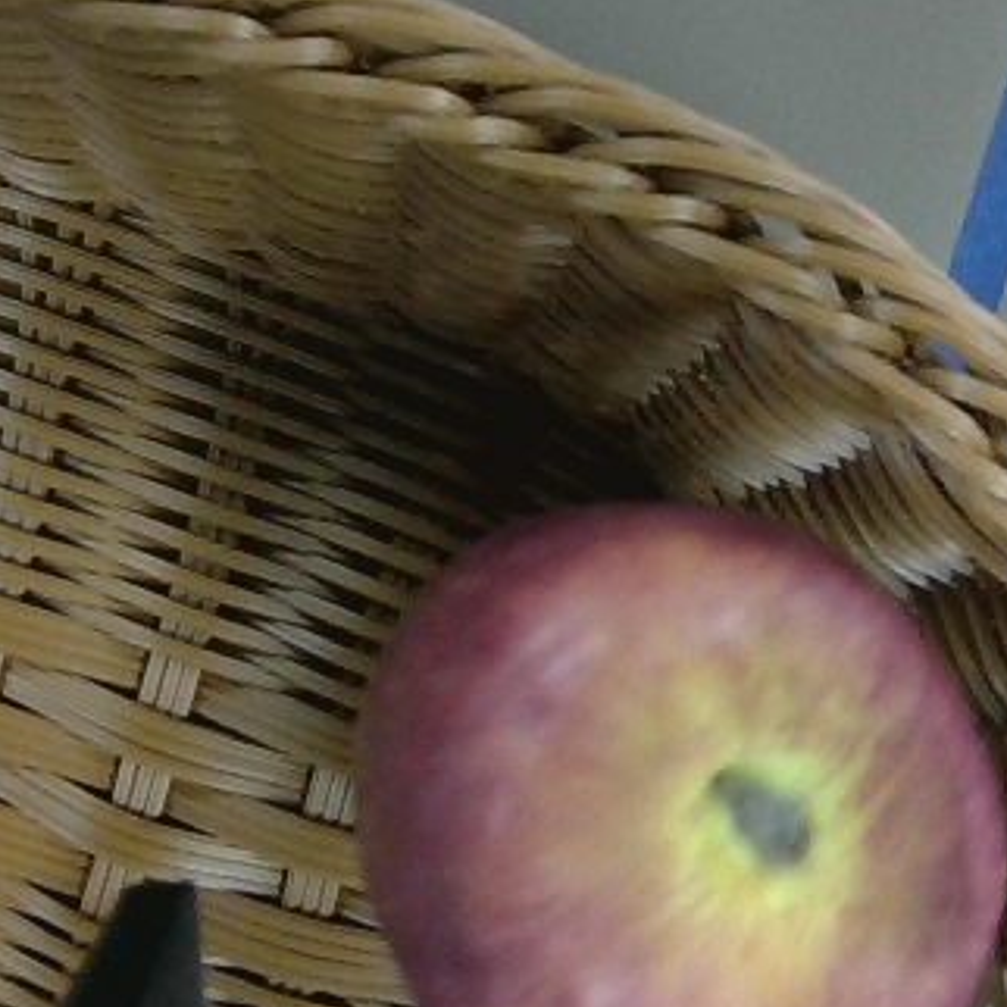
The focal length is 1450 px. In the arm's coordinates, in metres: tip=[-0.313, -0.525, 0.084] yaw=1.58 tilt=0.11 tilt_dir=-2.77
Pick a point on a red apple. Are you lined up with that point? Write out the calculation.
Red apple: pixel (686, 817)
Spot straight below the gripper: (609, 911)
Gap right in the picture ≈ 0.009 m
Gap up in the picture ≈ 0.010 m
Picture right, in the arm's axes = (cos(yaw), sin(yaw)) = (cos(1.58), sin(1.58)) = (-0.009, 1.000)
Picture up, in the arm's axes = (-sin(yaw), cos(yaw)) = (-1.000, -0.009)
Move = gap right * picture right + gap up * picture up = 0.009 * (-0.009, 1.000) + 0.010 * (-1.000, -0.009) = (-0.010, 0.009) m
New position = tip + move = (-0.313, -0.525) + (-0.010, 0.009) = (-0.323, -0.516) m
Distance to move = sqrt((-0.010)^2 + 0.009^2) = 0.013 m
Lined up (within 0.02 m)? 0.013 < 0.02, so yes
